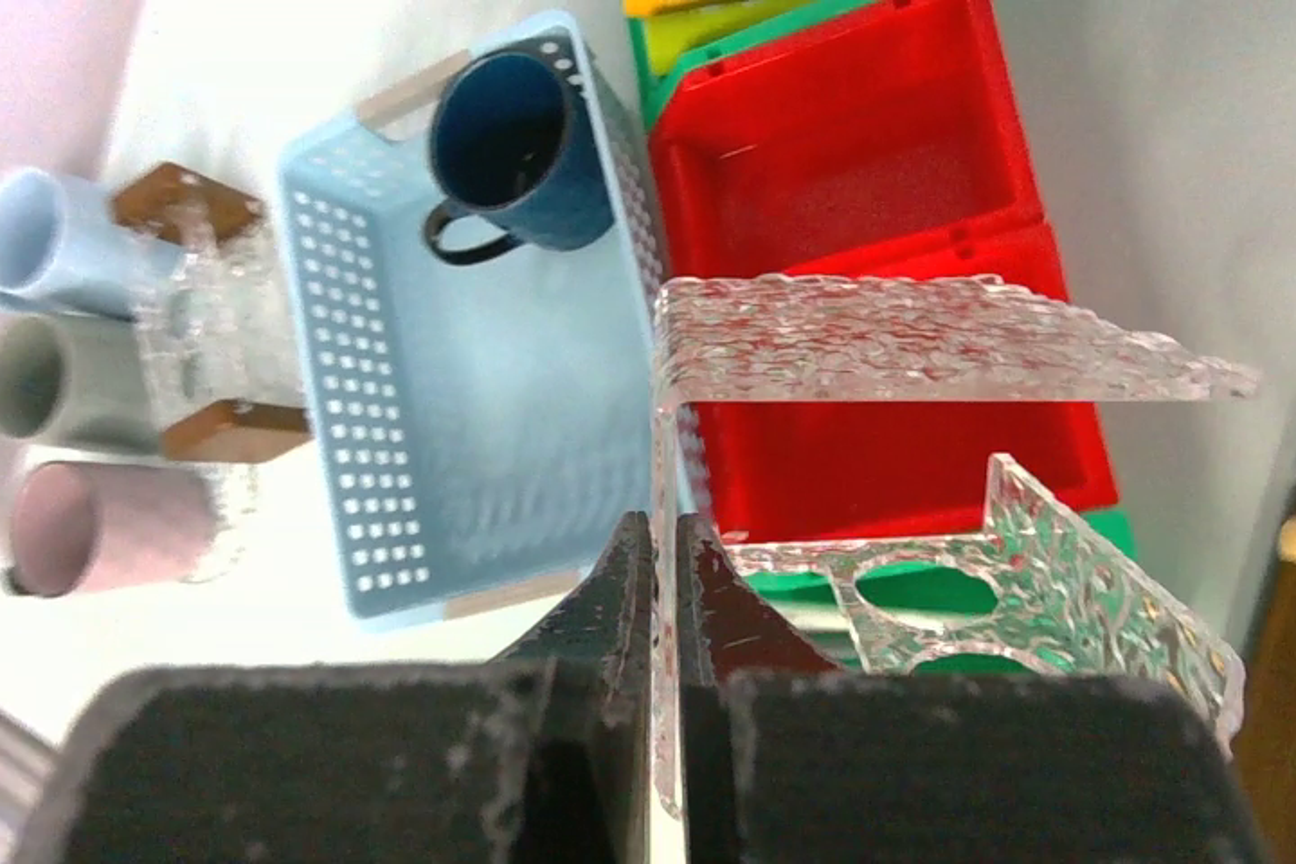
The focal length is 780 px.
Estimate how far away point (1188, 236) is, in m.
0.367
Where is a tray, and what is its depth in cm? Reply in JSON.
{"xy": [839, 144], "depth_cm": 42.0}
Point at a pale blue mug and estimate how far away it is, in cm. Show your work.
Position in the image: (65, 261)
Edge pixels: (72, 312), (88, 180)
Span in the image = √((88 − 72)² + (312 − 180)²) = 133 px
True span ≈ 9.4 cm
Depth = focal length × true span / span in the image = 780 × 9.4 / 133 = 55.1 cm
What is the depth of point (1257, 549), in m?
0.349
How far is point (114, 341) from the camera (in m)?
0.536
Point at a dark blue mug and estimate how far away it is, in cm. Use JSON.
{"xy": [501, 116], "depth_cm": 44.3}
